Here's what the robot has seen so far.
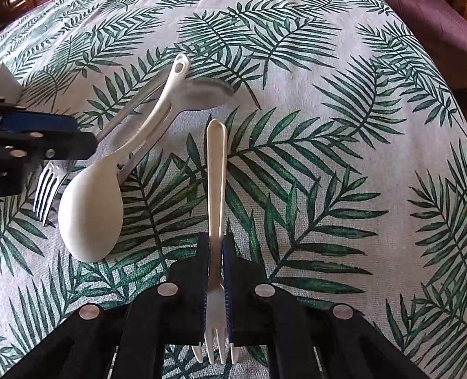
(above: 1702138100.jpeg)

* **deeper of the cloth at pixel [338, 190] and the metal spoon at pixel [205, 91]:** the metal spoon
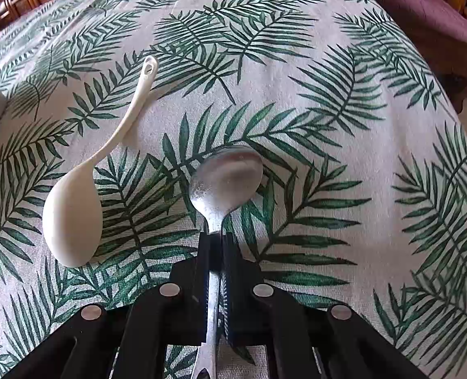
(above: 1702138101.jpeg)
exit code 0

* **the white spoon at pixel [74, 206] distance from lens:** 12.5cm
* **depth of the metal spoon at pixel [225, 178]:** 14.0cm
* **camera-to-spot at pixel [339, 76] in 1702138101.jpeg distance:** 18.1cm
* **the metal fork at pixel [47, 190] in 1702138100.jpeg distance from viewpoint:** 14.4cm
